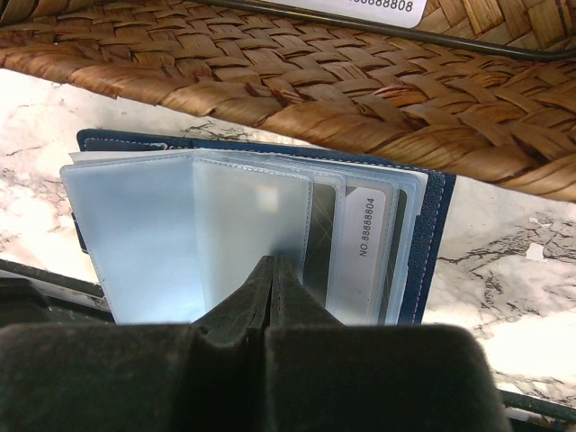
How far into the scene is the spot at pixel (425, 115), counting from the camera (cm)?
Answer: 6.0cm
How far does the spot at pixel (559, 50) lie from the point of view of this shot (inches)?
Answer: 3.8in
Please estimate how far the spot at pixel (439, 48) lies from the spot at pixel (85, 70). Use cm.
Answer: 9.3cm
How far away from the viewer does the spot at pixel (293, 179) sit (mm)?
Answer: 133mm
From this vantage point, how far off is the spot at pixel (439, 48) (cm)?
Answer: 10.3cm
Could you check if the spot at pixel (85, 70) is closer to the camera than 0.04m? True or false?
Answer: false
